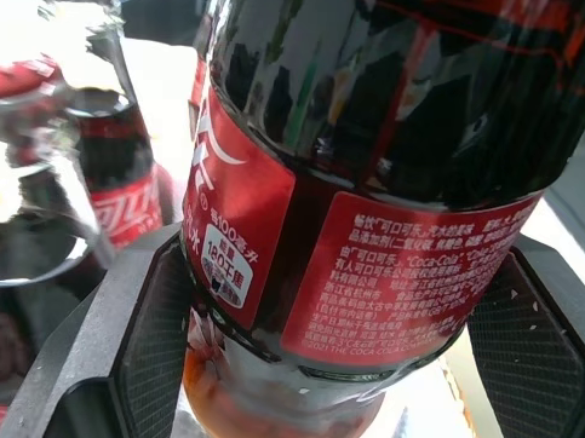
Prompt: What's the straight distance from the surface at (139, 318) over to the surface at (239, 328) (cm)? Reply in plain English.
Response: I get 1.5cm.

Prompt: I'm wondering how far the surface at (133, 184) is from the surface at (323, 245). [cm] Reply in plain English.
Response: About 14.2cm, straight-line.

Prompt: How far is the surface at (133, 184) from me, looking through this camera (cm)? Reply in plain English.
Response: Around 18.4cm.

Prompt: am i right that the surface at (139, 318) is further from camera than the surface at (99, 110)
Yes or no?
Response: no

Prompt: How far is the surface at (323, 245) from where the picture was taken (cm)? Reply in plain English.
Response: Maybe 5.9cm.

